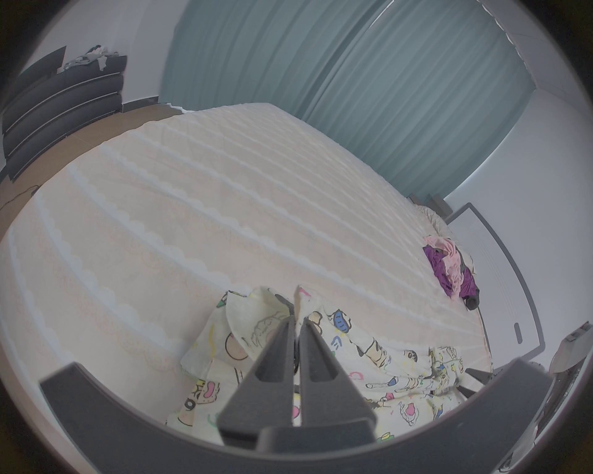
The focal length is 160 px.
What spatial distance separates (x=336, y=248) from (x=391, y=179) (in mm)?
1627

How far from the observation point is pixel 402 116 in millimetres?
1012

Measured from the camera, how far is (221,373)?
3.88 inches

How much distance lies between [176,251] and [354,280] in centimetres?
26.4

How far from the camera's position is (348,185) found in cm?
53.7

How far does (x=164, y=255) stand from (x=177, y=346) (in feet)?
0.305

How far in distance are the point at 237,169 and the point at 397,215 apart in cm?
69.1

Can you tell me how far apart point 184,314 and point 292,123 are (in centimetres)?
95.7

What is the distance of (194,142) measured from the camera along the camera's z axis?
27.9 centimetres

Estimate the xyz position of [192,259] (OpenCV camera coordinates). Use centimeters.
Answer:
(-11.2, 2.4, 15.6)

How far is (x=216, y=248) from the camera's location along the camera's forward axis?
0.586 ft

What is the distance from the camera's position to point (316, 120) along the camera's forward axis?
1180 millimetres

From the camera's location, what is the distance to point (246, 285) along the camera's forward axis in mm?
170

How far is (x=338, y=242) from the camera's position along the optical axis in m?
0.304

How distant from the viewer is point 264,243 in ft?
0.715

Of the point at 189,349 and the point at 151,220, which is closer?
the point at 189,349

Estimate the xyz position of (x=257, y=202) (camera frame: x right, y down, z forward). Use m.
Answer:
(-0.063, -0.058, 0.260)

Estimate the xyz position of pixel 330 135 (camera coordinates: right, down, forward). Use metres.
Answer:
(0.307, -0.906, 1.258)

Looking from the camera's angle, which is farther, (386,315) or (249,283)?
(386,315)

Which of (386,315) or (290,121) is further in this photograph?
(290,121)

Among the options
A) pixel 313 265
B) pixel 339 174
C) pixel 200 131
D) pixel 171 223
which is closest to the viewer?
pixel 171 223

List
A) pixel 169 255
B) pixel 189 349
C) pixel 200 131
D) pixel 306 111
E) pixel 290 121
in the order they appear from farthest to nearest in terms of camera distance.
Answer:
pixel 306 111 > pixel 290 121 > pixel 200 131 > pixel 169 255 > pixel 189 349

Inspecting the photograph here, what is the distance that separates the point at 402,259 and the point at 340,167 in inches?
17.24
